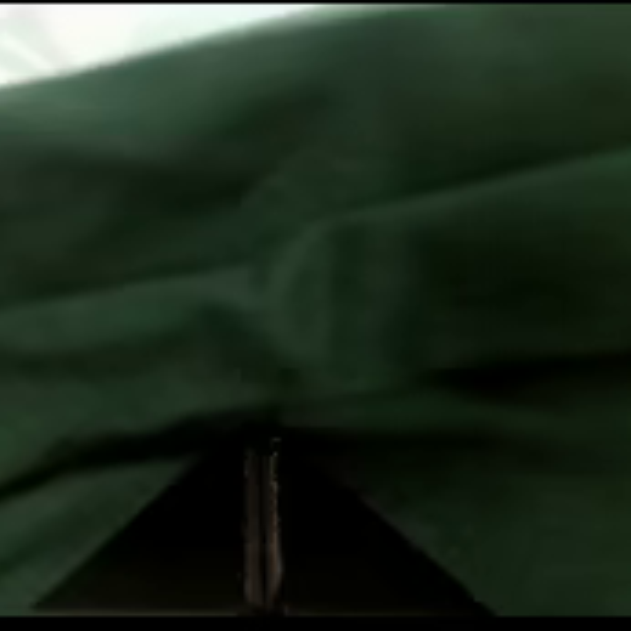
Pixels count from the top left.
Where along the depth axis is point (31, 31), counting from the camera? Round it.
About 18 cm

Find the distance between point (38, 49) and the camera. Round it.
About 18 cm

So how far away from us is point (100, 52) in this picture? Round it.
About 19 cm

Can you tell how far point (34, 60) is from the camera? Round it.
About 18 cm

